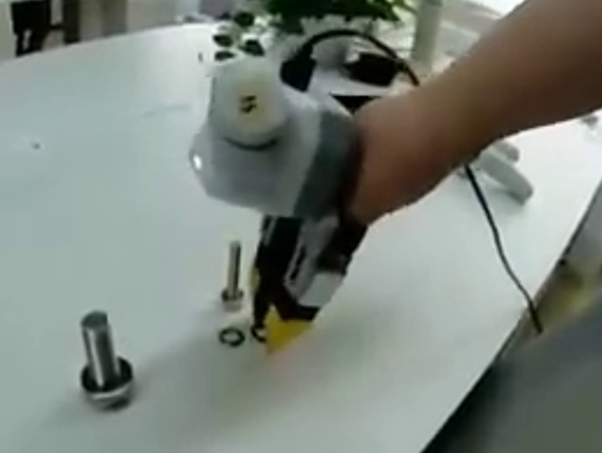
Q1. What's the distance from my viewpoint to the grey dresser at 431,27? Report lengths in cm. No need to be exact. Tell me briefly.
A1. The camera can't see the grey dresser from here.

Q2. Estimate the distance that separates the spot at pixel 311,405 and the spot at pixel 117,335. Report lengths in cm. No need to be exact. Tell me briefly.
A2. It comes to 15 cm.

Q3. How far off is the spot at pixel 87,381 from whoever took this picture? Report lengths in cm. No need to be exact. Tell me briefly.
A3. Roughly 29 cm.

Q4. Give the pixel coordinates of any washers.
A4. 234,335

